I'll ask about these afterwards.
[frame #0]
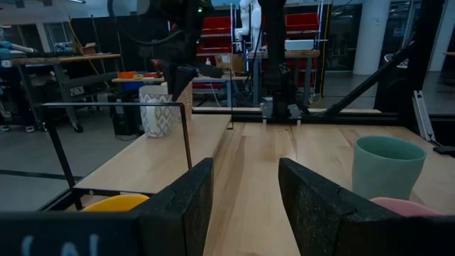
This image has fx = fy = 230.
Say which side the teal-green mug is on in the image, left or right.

right

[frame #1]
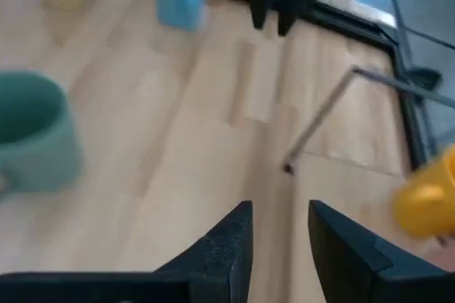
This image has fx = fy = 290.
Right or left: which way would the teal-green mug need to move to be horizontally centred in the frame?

right

